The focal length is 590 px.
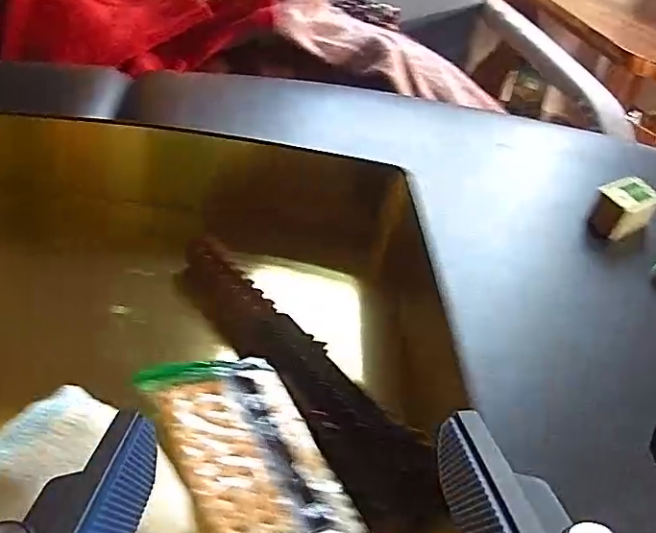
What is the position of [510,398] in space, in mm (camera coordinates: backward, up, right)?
(-288, -67, 94)

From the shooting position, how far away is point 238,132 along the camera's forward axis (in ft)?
1.431

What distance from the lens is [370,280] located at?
32.9cm

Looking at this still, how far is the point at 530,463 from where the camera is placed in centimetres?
25.9

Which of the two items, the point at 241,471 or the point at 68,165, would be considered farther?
the point at 68,165

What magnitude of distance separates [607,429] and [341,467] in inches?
6.33

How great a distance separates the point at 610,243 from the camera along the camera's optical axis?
16.88 inches

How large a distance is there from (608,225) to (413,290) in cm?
24.0

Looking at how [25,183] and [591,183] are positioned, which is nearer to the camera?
[25,183]

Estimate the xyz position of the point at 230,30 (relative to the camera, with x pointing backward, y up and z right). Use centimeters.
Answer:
(-64.0, 27.4, -11.1)

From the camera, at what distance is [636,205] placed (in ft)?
1.406

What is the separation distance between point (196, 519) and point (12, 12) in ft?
2.375

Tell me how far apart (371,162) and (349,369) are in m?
0.114

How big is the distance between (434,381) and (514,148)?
34.0cm

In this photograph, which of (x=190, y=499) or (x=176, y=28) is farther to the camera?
(x=176, y=28)

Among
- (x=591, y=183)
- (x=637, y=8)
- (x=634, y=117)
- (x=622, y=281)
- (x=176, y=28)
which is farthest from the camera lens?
(x=637, y=8)

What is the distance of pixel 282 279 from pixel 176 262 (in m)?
0.058

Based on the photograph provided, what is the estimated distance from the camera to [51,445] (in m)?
0.165

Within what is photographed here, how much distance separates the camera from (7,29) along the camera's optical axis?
2.079 ft

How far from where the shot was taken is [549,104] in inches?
52.86

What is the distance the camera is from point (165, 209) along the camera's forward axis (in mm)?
335

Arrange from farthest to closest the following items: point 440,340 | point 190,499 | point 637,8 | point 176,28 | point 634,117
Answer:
point 637,8
point 634,117
point 176,28
point 440,340
point 190,499

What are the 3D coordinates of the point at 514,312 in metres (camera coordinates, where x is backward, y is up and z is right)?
(-0.341, -0.028, 0.112)
